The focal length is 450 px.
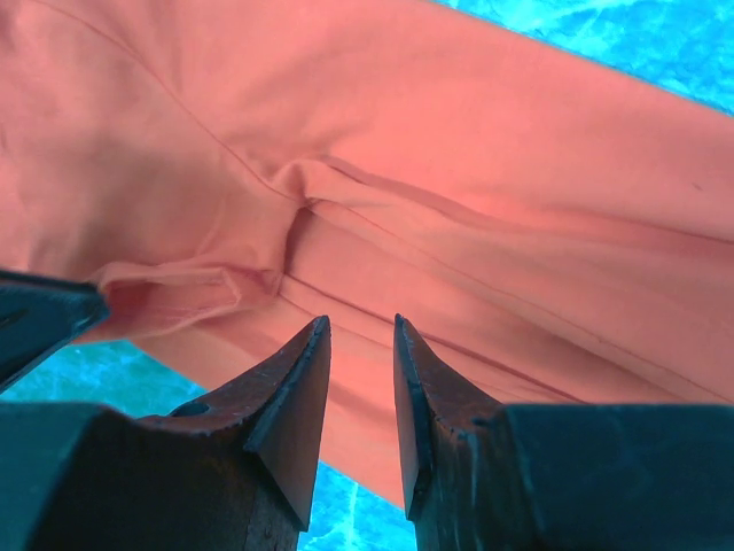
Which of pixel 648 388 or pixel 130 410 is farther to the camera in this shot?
pixel 130 410

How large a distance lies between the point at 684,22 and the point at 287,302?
0.680 ft

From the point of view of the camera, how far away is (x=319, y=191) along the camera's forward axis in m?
0.208

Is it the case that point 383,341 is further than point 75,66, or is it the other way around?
point 75,66

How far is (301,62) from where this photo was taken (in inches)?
8.11

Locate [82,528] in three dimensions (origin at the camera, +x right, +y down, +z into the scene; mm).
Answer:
(-21, 19, 33)

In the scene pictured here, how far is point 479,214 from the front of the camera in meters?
0.200

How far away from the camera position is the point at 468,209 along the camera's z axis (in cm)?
20.1

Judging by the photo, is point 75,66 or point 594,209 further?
point 75,66

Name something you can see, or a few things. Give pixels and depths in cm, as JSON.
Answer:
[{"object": "cloth", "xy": [482, 207], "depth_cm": 19.9}]

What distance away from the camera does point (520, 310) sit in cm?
20.3

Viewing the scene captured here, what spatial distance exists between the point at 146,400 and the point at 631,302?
0.926ft

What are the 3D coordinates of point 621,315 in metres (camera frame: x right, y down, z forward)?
(0.104, 0.018, 0.190)

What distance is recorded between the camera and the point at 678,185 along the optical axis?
17.4 centimetres

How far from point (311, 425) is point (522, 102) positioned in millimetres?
152

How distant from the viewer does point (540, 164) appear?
188 mm

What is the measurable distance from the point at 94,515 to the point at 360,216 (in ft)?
0.617

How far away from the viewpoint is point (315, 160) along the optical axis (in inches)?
8.40
